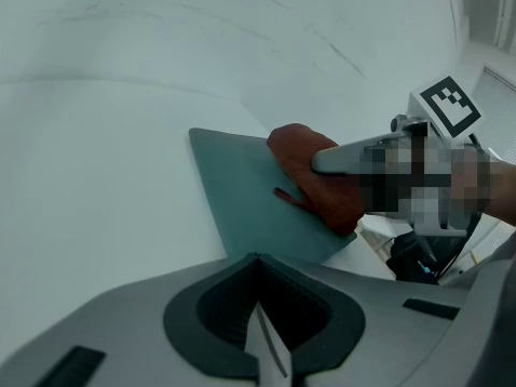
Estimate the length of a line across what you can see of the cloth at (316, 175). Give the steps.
Actual span ≈ 13.9 cm
Endpoints: (267, 144), (361, 204)
Span in the image = √((361 − 267)² + (204 − 144)²) = 112 px
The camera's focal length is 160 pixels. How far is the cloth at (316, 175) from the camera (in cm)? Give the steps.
Depth = focal length × actual span / span in the image = 160 × 13.9 / 112 = 19.9 cm
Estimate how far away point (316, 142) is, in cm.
19.6
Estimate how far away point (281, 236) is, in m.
0.156
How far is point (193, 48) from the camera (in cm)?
33.5
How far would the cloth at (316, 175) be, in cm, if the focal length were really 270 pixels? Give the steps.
Depth = focal length × actual span / span in the image = 270 × 13.9 / 112 = 33.5 cm
